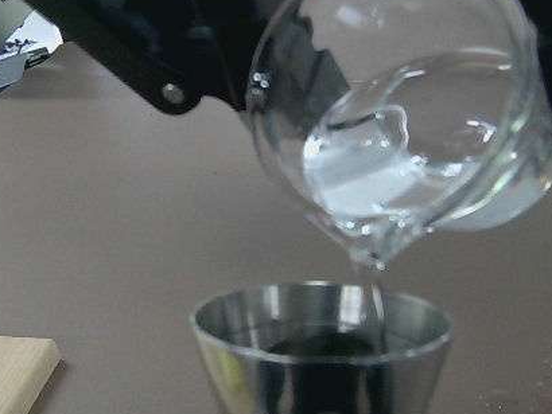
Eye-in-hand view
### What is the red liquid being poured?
The liquid is clear, not red.

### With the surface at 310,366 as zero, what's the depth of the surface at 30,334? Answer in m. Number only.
0.298

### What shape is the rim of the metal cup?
The rim of the metal cup is round.

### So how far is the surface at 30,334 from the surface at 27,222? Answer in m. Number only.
0.148

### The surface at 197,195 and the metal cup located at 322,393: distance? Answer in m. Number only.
0.433

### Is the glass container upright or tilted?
The glass container is tilted.

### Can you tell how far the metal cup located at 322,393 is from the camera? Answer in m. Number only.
0.100

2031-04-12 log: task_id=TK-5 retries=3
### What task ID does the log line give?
TK-5

